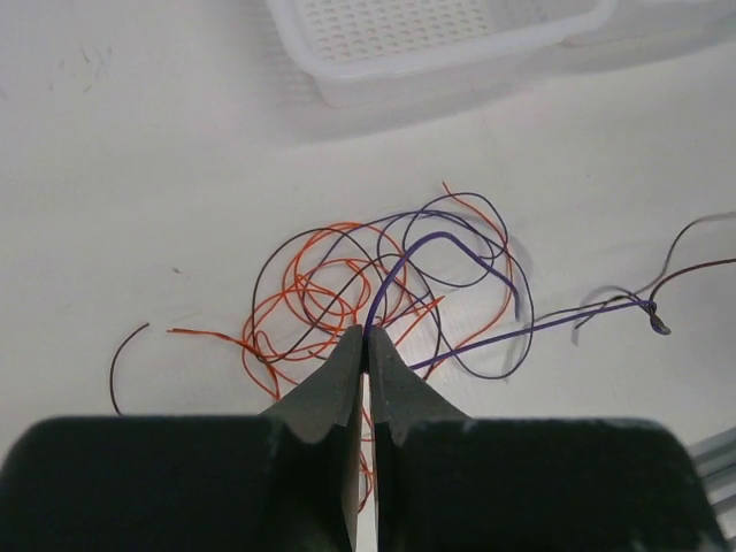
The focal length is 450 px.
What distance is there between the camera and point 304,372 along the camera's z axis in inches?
14.11

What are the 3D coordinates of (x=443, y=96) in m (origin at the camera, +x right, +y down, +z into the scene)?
(0.069, -0.177, 0.426)

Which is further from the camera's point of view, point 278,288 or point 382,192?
point 382,192

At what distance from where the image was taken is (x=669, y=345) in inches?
16.08

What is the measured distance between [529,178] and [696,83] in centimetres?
23.2

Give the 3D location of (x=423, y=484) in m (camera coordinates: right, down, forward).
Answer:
(0.004, 0.014, 0.032)

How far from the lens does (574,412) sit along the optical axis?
1.259 ft

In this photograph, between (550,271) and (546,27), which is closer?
(546,27)

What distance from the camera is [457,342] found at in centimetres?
38.1

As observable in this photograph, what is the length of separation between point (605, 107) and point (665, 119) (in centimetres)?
6.7

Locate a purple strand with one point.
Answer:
[416,244]

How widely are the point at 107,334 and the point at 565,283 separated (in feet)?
1.262

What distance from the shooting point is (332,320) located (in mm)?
369

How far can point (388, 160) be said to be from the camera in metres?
0.404

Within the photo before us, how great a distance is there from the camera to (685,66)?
475mm

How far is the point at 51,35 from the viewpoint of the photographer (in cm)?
38.4

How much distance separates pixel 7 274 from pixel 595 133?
0.529 meters

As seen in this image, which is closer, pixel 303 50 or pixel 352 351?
pixel 352 351
